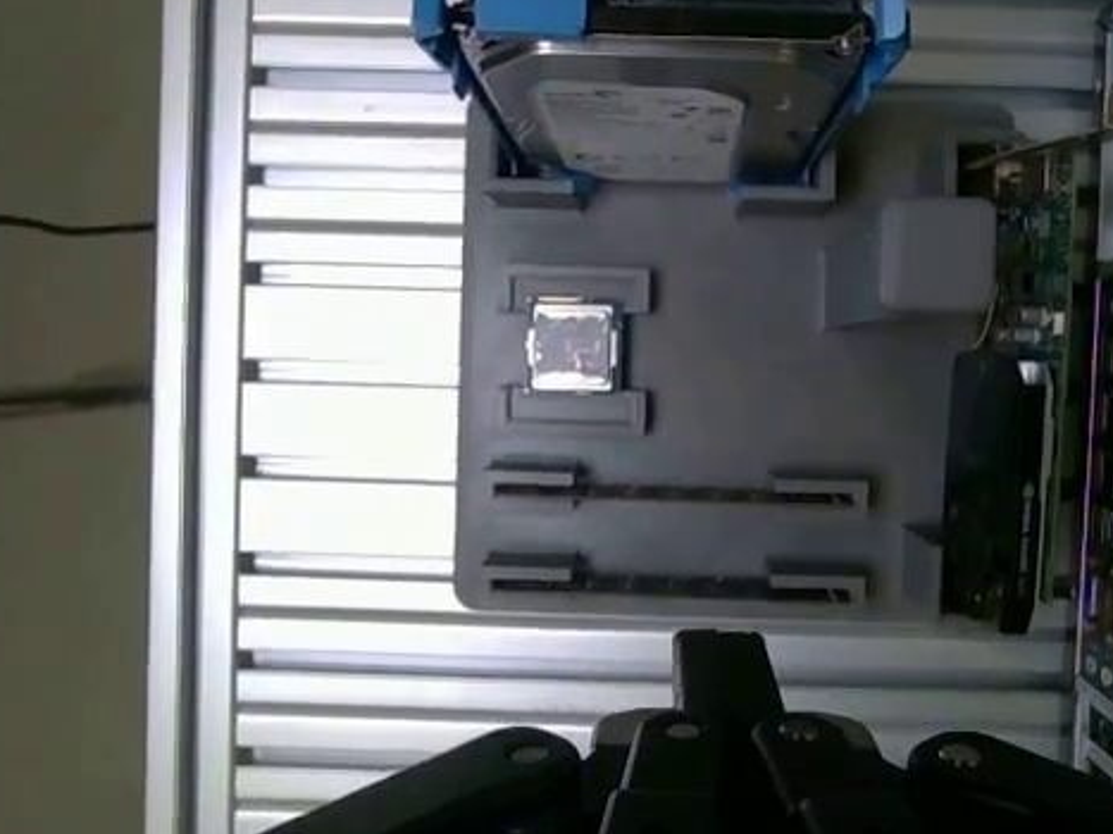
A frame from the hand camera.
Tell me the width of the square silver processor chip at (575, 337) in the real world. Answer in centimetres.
3.4
